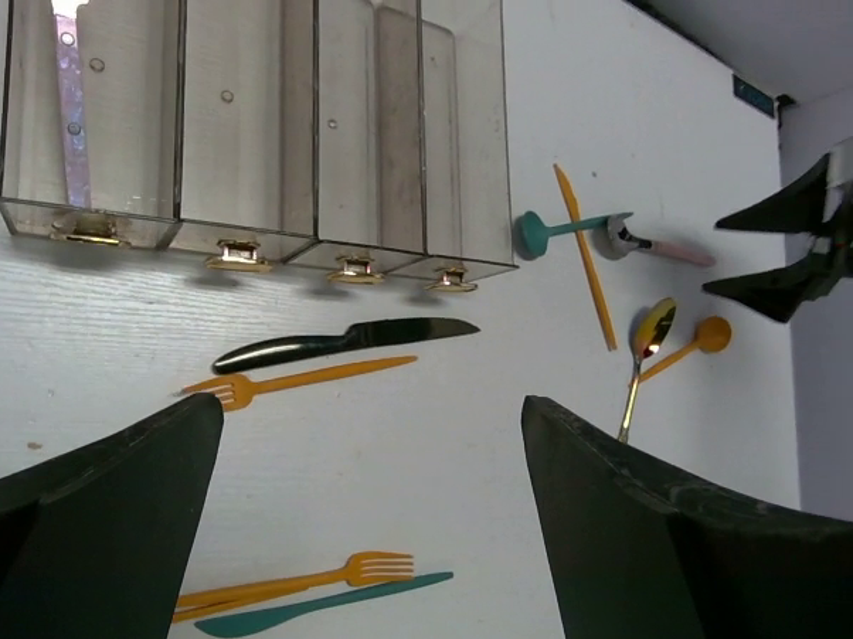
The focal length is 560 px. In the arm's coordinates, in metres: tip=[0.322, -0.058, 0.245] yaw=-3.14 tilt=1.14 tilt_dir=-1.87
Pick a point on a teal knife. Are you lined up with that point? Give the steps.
Teal knife: pixel (231, 626)
Spot straight below the gripper: (183, 424)
Gap right in the image ≈ 0.037 m
Gap up in the image ≈ -0.125 m
Image right, in the arm's axes = (cos(yaw), sin(yaw)) = (cos(-3.14), sin(-3.14)) = (-1.000, -0.002)
Image up, in the arm's axes = (-sin(yaw), cos(yaw)) = (0.002, -1.000)
Move = gap right × image right + gap up × image up = 0.037 × (-1.000, -0.002) + (-0.125) × (0.002, -1.000) = (-0.037, 0.125) m
New position = tip + move = (0.322, -0.058) + (-0.037, 0.125) = (0.285, 0.067) m
Distance to move = √((-0.037)² + 0.125²) = 0.130 m
Lined up (within 0.02 m)? 0.130 ≥ 0.02, so no
